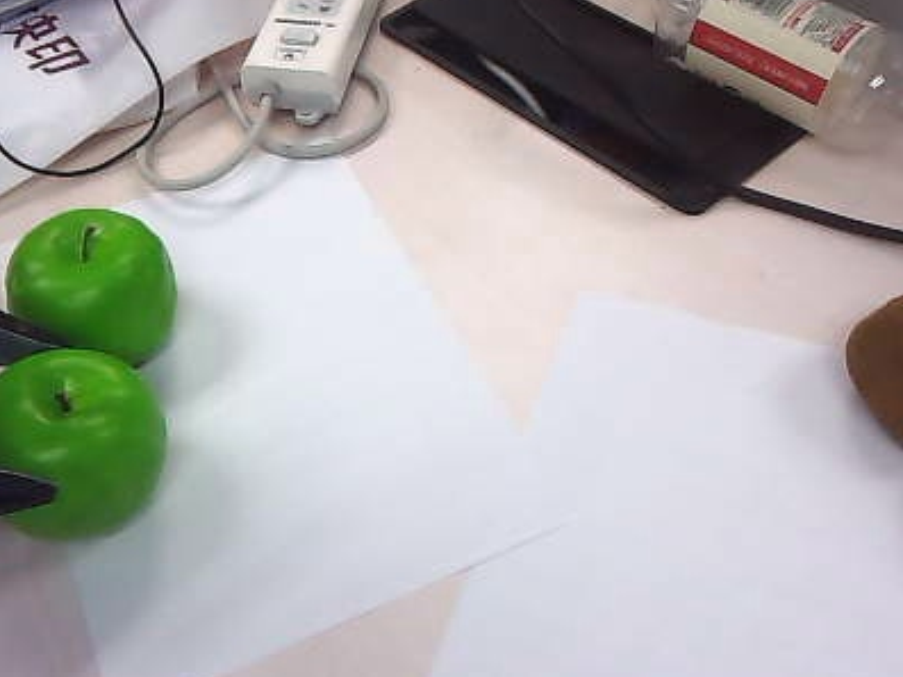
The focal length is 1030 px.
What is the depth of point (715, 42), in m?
0.581
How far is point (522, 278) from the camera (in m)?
0.544
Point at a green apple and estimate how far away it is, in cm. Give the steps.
Pixel: (69, 419)
Edge pixels: (20, 362), (124, 522)
Apparent size = √((124 - 20)² + (522 - 362)²) = 191 px
Physical size ≈ 8.0 cm
Depth = focal length × physical size / apparent size = 1030 × 8.0 / 191 = 43.1 cm
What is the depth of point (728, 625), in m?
0.417
